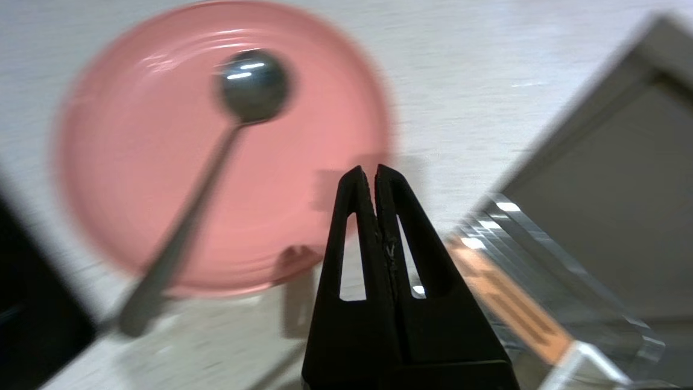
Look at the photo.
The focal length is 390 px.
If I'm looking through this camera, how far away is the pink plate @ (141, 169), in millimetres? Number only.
232
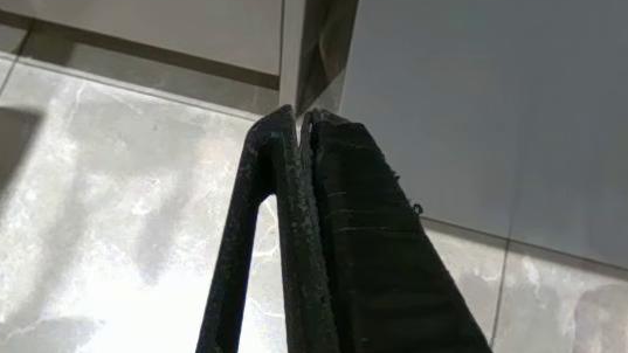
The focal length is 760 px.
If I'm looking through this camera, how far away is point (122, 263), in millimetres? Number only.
797
